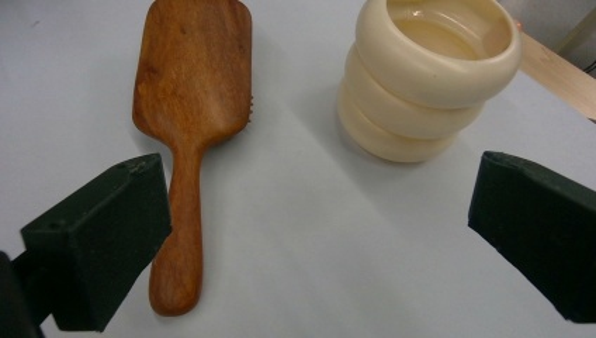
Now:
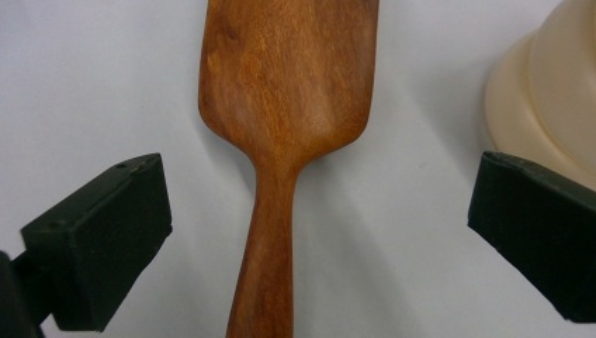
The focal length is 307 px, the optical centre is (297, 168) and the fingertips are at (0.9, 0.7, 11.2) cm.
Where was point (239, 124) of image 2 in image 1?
[159, 123]
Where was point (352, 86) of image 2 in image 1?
[234, 95]
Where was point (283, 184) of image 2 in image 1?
[190, 159]
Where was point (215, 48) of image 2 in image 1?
[143, 80]
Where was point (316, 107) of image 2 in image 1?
[210, 108]
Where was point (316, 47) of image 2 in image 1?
[208, 74]
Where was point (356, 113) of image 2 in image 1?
[238, 111]
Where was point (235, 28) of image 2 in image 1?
[156, 68]
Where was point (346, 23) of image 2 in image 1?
[228, 60]
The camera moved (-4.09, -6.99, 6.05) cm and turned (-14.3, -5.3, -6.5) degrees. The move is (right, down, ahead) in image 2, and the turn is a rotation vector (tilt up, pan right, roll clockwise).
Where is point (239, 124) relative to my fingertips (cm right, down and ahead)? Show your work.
Same point in image 1: (159, 123)
Lens distortion: small
Without the rotation = (159, 123) rotated by (14.3, 5.3, 6.5) degrees = (193, 28)
Shift in y = 28 − 124 = -96 px
Pixels from centre = 28 − 168 = -140 px
Depth = (focal length × move down − pixels from centre × move ahead) ÷ shift = (307 × (-6.99) − (-140) × 6.05) ÷ (-96) = (-2145.93 − (-847)) ÷ (-96) = -1298.93 ÷ (-96) = 13.5 cm
Right of the camera = (x − centre x) × depth ÷ focal length = (239 − 297) × 13.5 ÷ 307 = -2.6 cm
Down from the camera = (y − centre y) × depth ÷ focal length = (124 − 168) × 13.5 ÷ 307 = -1.9 cm
Offset = (right, down, depth) − fingertips = (-2.6, -1.9, 13.5) − (0.9, 0.7, 11.2) = (-3.5, -2.6, 2.3) cm
Between the fingers? no
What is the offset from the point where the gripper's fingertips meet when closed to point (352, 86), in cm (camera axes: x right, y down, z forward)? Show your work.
Same point in image 1: (234, 95)
Lens distortion: small
Without the rotation = (234, 95) rotated by (14.3, 5.3, 6.5) degrees = (272, 3)
Shift in y = 3 − 86 = -83 px
Pixels from centre = 3 − 168 = -165 px
Depth = (focal length × move down − pixels from centre × move ahead) ÷ shift = (307 × (-6.99) − (-165) × 6.05) ÷ (-83) = (-2145.93 − (-998.25)) ÷ (-83) = -1147.68 ÷ (-83) = 13.8 cm
Right of the camera = (x − centre x) × depth ÷ focal length = (352 − 297) × 13.8 ÷ 307 = 2.5 cm
Down from the camera = (y − centre y) × depth ÷ focal length = (86 − 168) × 13.8 ÷ 307 = -3.7 cm
Offset = (right, down, depth) − fingertips = (2.5, -3.7, 13.8) − (0.9, 0.7, 11.2) = (1.6, -4.4, 2.6) cm
Between the fingers? no
